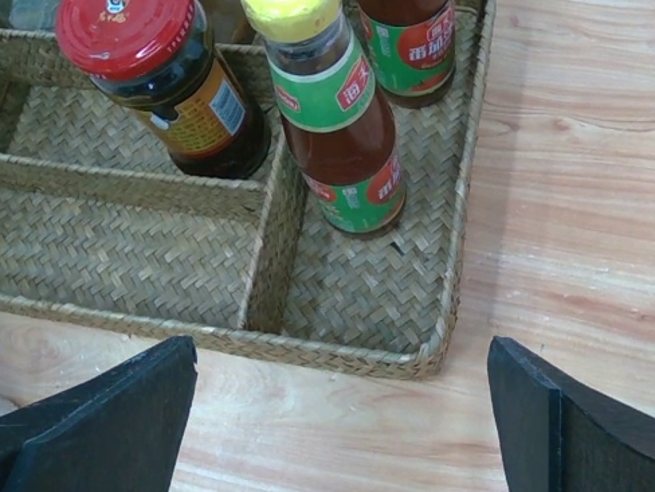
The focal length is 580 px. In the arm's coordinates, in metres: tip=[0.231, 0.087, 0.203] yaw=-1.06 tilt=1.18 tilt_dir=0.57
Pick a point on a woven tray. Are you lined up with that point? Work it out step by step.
Woven tray: at (38, 219)
Spot straight below the gripper: (398, 409)
Offset right in the image ≈ -0.249 m
Offset up in the image ≈ 0.129 m
Image right, in the arm's axes = (cos(yaw), sin(yaw)) = (cos(-1.06), sin(-1.06)) = (0.489, -0.872)
Image up, in the arm's axes = (-sin(yaw), cos(yaw)) = (0.872, 0.489)
Move = offset right × image right + offset up × image up = -0.249 × (0.489, -0.872) + 0.129 × (0.872, 0.489) = (-0.009, 0.280) m
Goal = tip + move = (0.231, 0.087) + (-0.009, 0.280) = (0.222, 0.367) m
Length of the move = √((-0.009)² + 0.280²) = 0.280 m
Lined up (within 0.02 m)? 0.280 ≥ 0.02, so no
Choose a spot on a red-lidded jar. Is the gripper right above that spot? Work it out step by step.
Red-lidded jar: at (132, 24)
Spot straight below the gripper: (398, 409)
Offset right in the image ≈ -0.107 m
Offset up in the image ≈ 0.157 m
Image right, in the arm's axes = (cos(yaw), sin(yaw)) = (cos(-1.06), sin(-1.06)) = (0.489, -0.872)
Image up, in the arm's axes = (-sin(yaw), cos(yaw)) = (0.872, 0.489)
Move = offset right × image right + offset up × image up = -0.107 × (0.489, -0.872) + 0.157 × (0.872, 0.489) = (0.085, 0.170) m
Goal = tip + move = (0.231, 0.087) + (0.085, 0.170) = (0.316, 0.257) m
Length of the move = √(0.085² + 0.170²) = 0.190 m
Lined up (within 0.02 m)? 0.190 ≥ 0.02, so no
